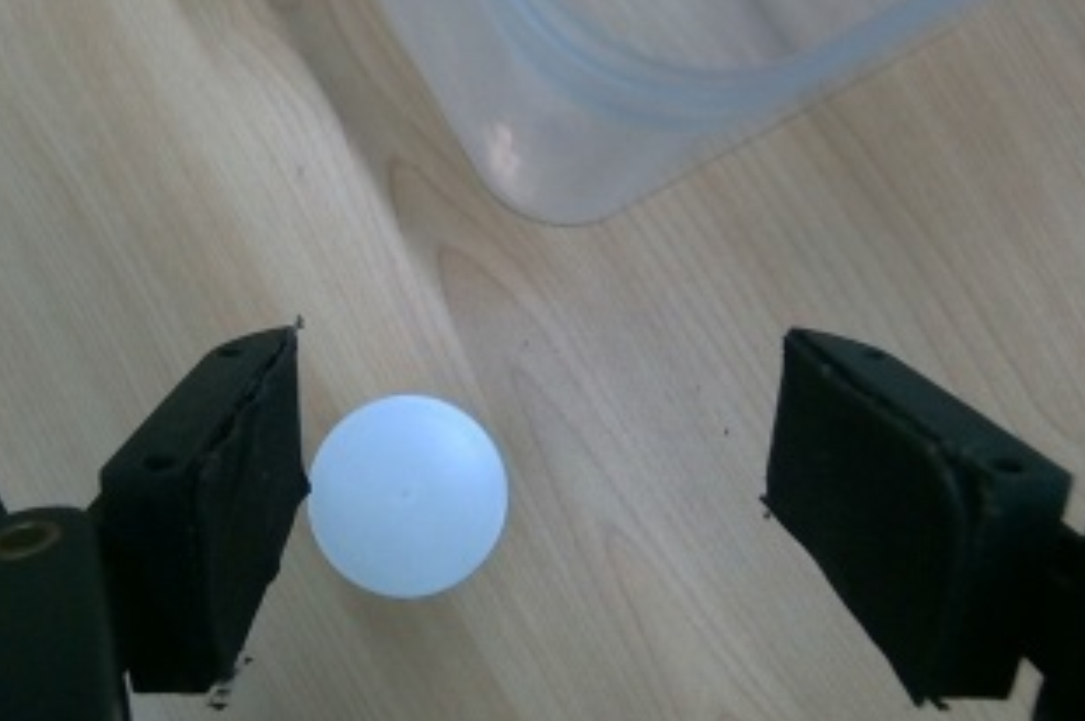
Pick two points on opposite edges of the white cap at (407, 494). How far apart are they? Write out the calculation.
Actual size ≈ 3.9 cm
Opposite edges: (407, 397), (407, 596)
Size in the image = 596 - 397 = 199 px
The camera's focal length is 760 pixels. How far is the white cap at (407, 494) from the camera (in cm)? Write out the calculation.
Distance = focal length × actual size / size in the image = 760 × 3.9 / 199 = 14.9 cm
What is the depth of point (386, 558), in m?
0.150
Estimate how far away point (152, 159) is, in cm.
20.8
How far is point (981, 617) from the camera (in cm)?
6.9
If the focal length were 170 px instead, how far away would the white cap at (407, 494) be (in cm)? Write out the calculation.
Distance = focal length × actual size / size in the image = 170 × 3.9 / 199 = 3.3 cm
